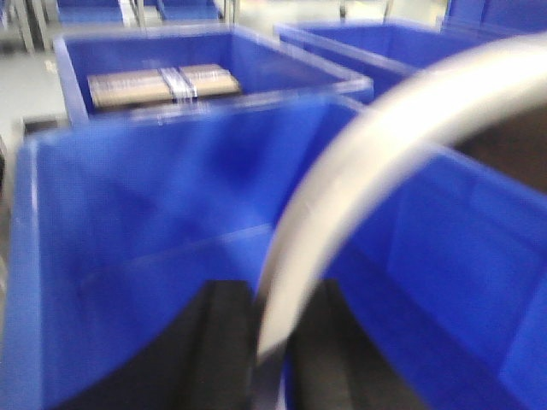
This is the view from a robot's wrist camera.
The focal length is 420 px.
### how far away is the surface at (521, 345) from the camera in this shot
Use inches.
About 12.2 in

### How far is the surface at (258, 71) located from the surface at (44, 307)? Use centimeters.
About 64.9 cm

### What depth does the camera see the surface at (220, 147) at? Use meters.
About 0.452 m

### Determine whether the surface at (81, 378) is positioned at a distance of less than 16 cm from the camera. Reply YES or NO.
NO

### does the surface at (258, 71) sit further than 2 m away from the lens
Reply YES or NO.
NO

